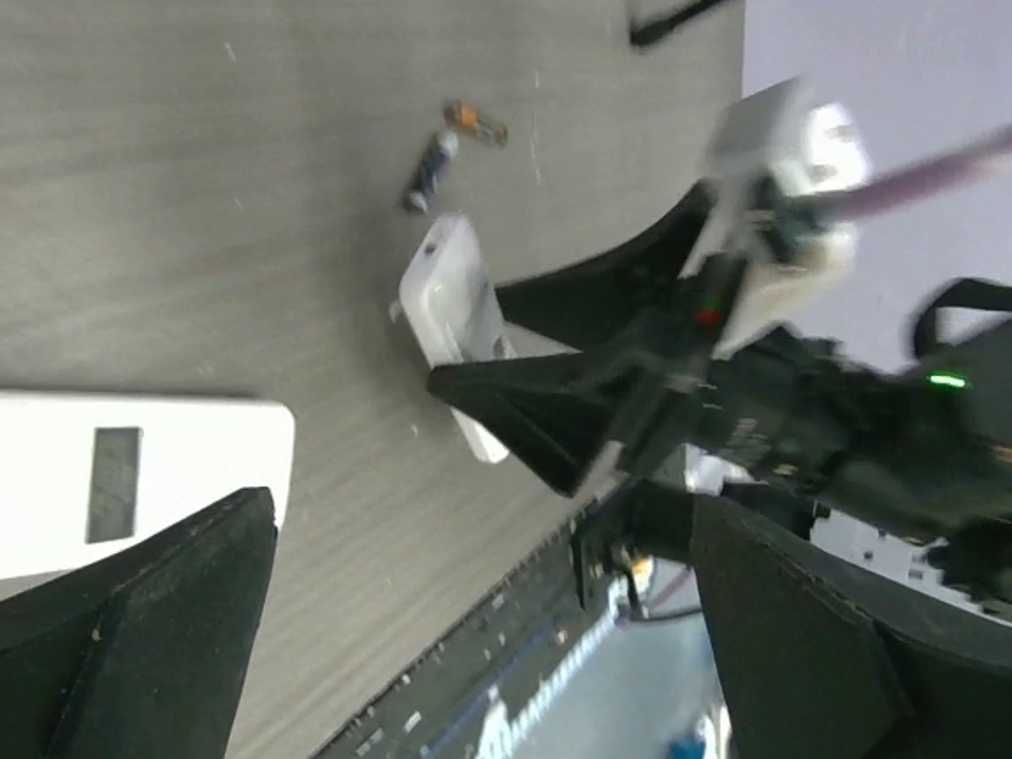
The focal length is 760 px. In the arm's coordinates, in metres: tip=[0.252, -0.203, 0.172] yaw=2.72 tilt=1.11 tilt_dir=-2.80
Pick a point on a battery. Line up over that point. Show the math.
Battery: at (440, 153)
Spot straight below the gripper: (87, 412)
Gap right in the image ≈ 0.182 m
Gap up in the image ≈ 0.093 m
Image right, in the arm's axes = (cos(yaw), sin(yaw)) = (cos(2.72), sin(2.72)) = (-0.912, 0.409)
Image up, in the arm's axes = (-sin(yaw), cos(yaw)) = (-0.409, -0.912)
Move = gap right × image right + gap up × image up = 0.182 × (-0.912, 0.409) + 0.093 × (-0.409, -0.912) = (-0.204, -0.010) m
Target = tip + move = (0.252, -0.203) + (-0.204, -0.010) = (0.048, -0.213) m
Length of the move = √((-0.204)² + (-0.010)²) = 0.204 m
Lined up to begin with (within 0.02 m)? 0.204 ≥ 0.02, so no
